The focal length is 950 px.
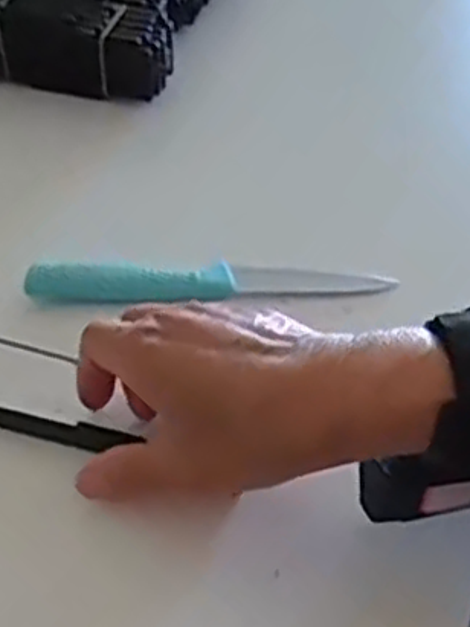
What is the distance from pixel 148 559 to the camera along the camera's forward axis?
15.50 inches

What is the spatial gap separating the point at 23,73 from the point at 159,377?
0.332 metres

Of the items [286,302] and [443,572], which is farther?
[286,302]

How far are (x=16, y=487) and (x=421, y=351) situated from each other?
18.6cm

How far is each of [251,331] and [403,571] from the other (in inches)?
5.02

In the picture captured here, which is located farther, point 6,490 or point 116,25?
point 116,25

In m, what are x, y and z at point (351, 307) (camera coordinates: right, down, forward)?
(0.060, -0.003, 0.487)

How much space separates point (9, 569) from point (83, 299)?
144 millimetres

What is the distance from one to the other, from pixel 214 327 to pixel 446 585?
15.2cm

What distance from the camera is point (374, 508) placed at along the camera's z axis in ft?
1.219

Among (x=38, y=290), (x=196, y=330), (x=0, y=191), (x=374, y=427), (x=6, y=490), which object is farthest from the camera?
(x=0, y=191)

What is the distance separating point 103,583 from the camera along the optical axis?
15.23 inches

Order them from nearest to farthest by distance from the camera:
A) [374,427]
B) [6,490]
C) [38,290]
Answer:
[374,427], [6,490], [38,290]

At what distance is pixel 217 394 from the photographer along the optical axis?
0.344 metres

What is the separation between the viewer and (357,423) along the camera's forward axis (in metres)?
0.324

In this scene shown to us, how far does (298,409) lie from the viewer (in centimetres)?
32.9

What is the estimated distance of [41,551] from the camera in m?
0.391

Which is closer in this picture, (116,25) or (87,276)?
(87,276)

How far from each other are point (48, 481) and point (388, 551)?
149 mm

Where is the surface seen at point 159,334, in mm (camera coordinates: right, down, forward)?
(-28, 8, 363)

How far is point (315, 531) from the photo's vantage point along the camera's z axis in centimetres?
39.8

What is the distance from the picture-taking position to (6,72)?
24.67 inches

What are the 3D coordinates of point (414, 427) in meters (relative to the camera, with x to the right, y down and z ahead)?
(0.062, 0.039, 0.322)
